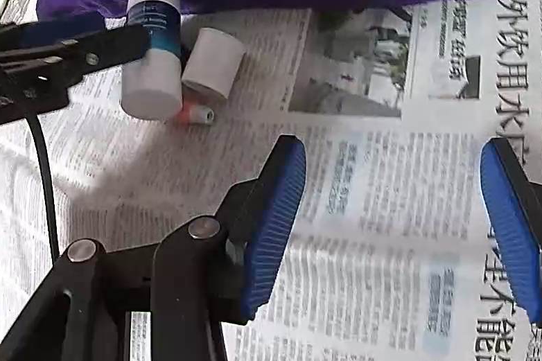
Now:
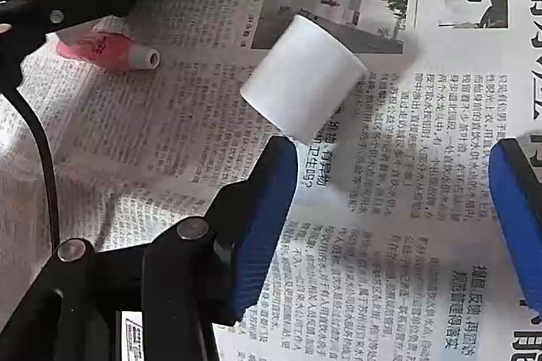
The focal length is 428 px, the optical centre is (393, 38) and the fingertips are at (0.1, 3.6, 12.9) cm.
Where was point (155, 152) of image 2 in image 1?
[211, 189]
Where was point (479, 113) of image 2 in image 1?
[455, 162]
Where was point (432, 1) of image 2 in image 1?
[423, 77]
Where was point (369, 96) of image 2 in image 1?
[375, 148]
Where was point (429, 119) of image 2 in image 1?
[418, 165]
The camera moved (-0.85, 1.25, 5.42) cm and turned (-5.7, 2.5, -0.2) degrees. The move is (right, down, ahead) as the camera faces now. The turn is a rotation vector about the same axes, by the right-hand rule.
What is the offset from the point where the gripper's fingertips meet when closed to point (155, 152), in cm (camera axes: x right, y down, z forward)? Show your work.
Same point in image 1: (211, 189)
Lens distortion: too large to triangulate
Depth by eye: about 14.8 cm
Right of the camera: about -9.6 cm
Down from the camera: about 4.6 cm
Offset = (right, down, depth) - fingertips = (-9.6, 4.6, 14.8) - (0.1, 3.6, 12.9) = (-9.7, 1.0, 1.9) cm
Between the fingers? no
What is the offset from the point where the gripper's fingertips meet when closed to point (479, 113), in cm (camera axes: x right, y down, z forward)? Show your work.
Same point in image 1: (455, 162)
Lens distortion: small
Without the rotation = (455, 162) rotated by (5.7, -2.5, 0.2) degrees = (434, 117)
Shift in x = 434 - 479 = -45 px
Pixels from centre = 434 - 393 = 41 px
Depth = (focal length * move right - pixels from centre * move ahead) / shift = (428 * (-0.85) - 41 * 5.42) / (-45) = (-363.8 - 222.22) / (-45) = -586.02 / (-45) = 13.0 cm
Right of the camera: about 2.7 cm
Down from the camera: about 2.4 cm
Offset = (right, down, depth) - fingertips = (2.7, 2.4, 13.0) - (0.1, 3.6, 12.9) = (2.6, -1.2, 0.1) cm
Between the fingers? maybe
